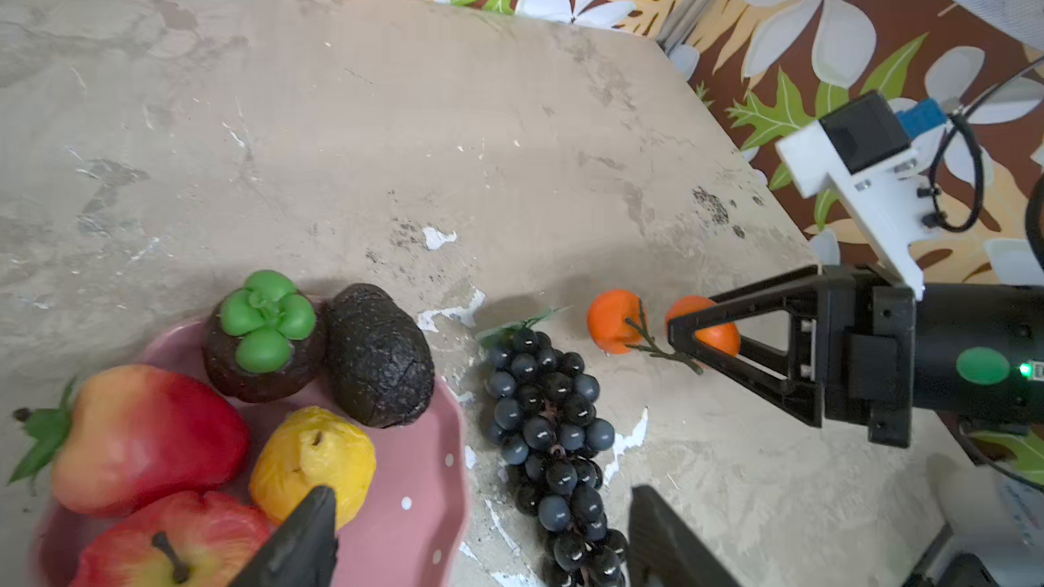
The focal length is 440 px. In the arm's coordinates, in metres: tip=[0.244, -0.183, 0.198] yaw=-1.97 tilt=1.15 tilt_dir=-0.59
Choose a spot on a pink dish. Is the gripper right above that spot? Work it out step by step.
Pink dish: at (400, 542)
Going straight down, the gripper lands at: (349, 573)
Error right in the picture ≈ 0.024 m
Error up in the picture ≈ 0.015 m
Picture right, in the arm's axes = (cos(yaw), sin(yaw)) = (cos(-1.97), sin(-1.97)) = (-0.389, -0.921)
Picture up, in the arm's axes = (-sin(yaw), cos(yaw)) = (0.921, -0.389)
Move = error right · picture right + error up · picture up = 0.024 · (-0.389, -0.921) + 0.015 · (0.921, -0.389) = (0.004, -0.028) m
Target = tip + move = (0.244, -0.183) + (0.004, -0.028) = (0.248, -0.211) m
Length of the move = √(0.004² + (-0.028)²) = 0.028 m
Lined up (within 0.02 m)? 0.028 ≥ 0.02, so no
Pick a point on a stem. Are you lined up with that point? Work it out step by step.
Stem: at (163, 547)
Going straight down, the gripper lands at: (349, 573)
Error right in the picture ≈ -0.074 m
Error up in the picture ≈ 0.001 m
Picture right, in the arm's axes = (cos(yaw), sin(yaw)) = (cos(-1.97), sin(-1.97)) = (-0.389, -0.921)
Picture up, in the arm's axes = (-sin(yaw), cos(yaw)) = (0.921, -0.389)
Move = error right · picture right + error up · picture up = -0.074 · (-0.389, -0.921) + 0.001 · (0.921, -0.389) = (0.030, 0.068) m
Target = tip + move = (0.244, -0.183) + (0.030, 0.068) = (0.274, -0.115) m
Length of the move = √(0.030² + 0.068²) = 0.074 m
Lined up (within 0.02 m)? 0.074 ≥ 0.02, so no
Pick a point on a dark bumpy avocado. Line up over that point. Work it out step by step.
Dark bumpy avocado: at (377, 347)
Going straight down, the gripper lands at: (349, 573)
Error right in the picture ≈ -0.010 m (measured in the arm's xy plane; from this camera angle, the point appears right of the landing spot)
Error up in the picture ≈ 0.089 m
Picture right, in the arm's axes = (cos(yaw), sin(yaw)) = (cos(-1.97), sin(-1.97)) = (-0.389, -0.921)
Picture up, in the arm's axes = (-sin(yaw), cos(yaw)) = (0.921, -0.389)
Move = error right · picture right + error up · picture up = -0.010 · (-0.389, -0.921) + 0.089 · (0.921, -0.389) = (0.086, -0.025) m
Target = tip + move = (0.244, -0.183) + (0.086, -0.025) = (0.330, -0.208) m
Length of the move = √(0.086² + (-0.025)²) = 0.090 m
Already lined up (within 0.02 m)? 0.090 ≥ 0.02, so no
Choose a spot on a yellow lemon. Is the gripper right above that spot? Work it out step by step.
Yellow lemon: at (321, 452)
Going straight down, the gripper lands at: (349, 573)
Error right in the picture ≈ -0.029 m
Error up in the picture ≈ 0.038 m
Picture right, in the arm's axes = (cos(yaw), sin(yaw)) = (cos(-1.97), sin(-1.97)) = (-0.389, -0.921)
Picture up, in the arm's axes = (-sin(yaw), cos(yaw)) = (0.921, -0.389)
Move = error right · picture right + error up · picture up = -0.029 · (-0.389, -0.921) + 0.038 · (0.921, -0.389) = (0.046, 0.012) m
Target = tip + move = (0.244, -0.183) + (0.046, 0.012) = (0.290, -0.171) m
Length of the move = √(0.046² + 0.012²) = 0.048 m
Lined up (within 0.02 m)? 0.048 ≥ 0.02, so no
